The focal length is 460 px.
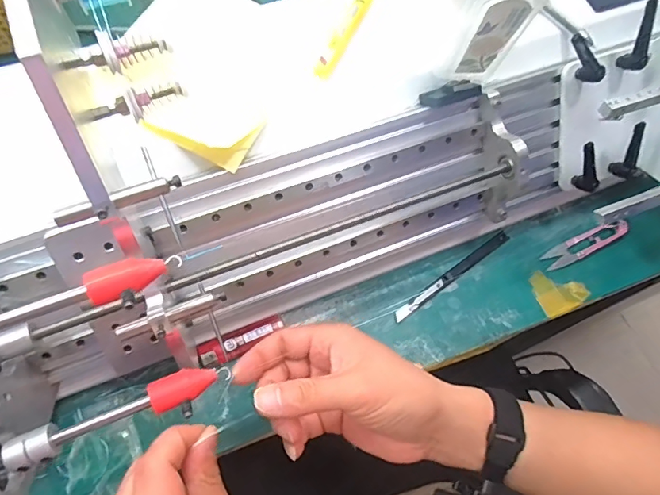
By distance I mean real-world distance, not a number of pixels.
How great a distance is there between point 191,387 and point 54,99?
0.18 meters

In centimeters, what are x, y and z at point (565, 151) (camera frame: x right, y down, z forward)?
(22.0, -9.0, 43.4)

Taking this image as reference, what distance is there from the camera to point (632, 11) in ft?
1.24

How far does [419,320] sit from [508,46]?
240 millimetres

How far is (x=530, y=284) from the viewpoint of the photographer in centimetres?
45.7

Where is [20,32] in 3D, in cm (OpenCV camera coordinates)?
(-14.5, -10.1, 21.8)

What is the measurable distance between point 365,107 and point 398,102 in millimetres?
29

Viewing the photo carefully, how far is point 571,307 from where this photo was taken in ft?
1.49

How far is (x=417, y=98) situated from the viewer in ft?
1.28

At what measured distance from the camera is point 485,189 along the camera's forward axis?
0.42 m

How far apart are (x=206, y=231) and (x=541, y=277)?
0.32 m

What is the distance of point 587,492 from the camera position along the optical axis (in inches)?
12.63

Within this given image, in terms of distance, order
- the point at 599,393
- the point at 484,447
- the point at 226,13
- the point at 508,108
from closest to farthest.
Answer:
the point at 484,447 → the point at 226,13 → the point at 508,108 → the point at 599,393

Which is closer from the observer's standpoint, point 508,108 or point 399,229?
point 399,229

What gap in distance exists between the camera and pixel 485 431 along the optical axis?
31.0 centimetres

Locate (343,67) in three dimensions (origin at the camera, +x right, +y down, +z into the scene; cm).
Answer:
(1.1, -14.7, 37.8)

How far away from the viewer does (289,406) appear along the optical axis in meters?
0.28

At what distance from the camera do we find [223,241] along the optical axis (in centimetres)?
35.1

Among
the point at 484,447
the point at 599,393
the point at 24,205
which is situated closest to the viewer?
the point at 484,447

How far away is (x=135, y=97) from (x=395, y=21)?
215 millimetres

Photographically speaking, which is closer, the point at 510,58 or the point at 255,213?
the point at 255,213

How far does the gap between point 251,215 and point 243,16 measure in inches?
6.74
